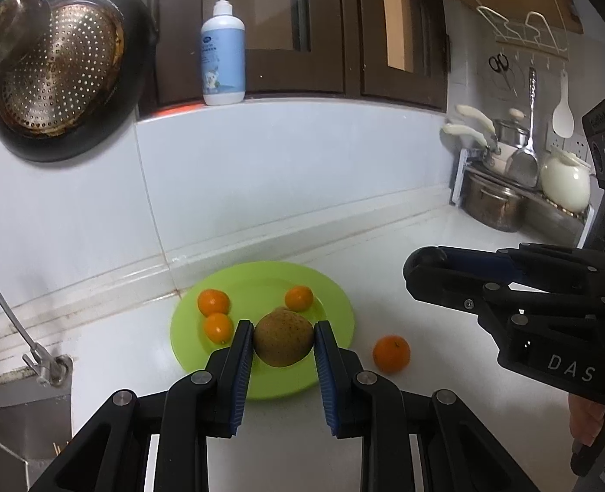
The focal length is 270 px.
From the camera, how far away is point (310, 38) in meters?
0.363

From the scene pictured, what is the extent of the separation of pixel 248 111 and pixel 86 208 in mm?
245

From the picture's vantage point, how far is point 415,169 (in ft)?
1.816

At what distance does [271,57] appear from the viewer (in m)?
0.352

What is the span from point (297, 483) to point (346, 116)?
479 millimetres

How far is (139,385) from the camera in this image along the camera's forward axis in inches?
8.76

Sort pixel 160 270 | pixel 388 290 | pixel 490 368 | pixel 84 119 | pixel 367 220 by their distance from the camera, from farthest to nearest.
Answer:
pixel 367 220 → pixel 388 290 → pixel 160 270 → pixel 490 368 → pixel 84 119

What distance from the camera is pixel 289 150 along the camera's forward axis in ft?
1.228

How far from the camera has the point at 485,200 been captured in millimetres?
552

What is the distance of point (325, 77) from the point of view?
415mm

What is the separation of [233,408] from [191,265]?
0.322 metres

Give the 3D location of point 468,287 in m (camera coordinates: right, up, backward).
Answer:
(0.076, -0.018, -0.103)

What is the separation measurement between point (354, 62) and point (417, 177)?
29.6 centimetres

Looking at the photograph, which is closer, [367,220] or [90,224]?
[90,224]

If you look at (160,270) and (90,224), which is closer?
(90,224)

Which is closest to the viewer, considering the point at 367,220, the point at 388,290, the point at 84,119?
the point at 84,119

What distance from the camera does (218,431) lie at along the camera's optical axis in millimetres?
61

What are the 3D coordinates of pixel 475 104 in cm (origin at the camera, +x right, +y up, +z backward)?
(50.5, 41.3, -57.0)

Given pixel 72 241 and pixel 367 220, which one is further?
pixel 367 220

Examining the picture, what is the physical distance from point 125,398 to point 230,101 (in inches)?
13.77

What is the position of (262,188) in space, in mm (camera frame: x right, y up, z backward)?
(-57, 84, -381)

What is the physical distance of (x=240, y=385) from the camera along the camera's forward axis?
7.9cm

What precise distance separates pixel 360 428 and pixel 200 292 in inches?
11.02
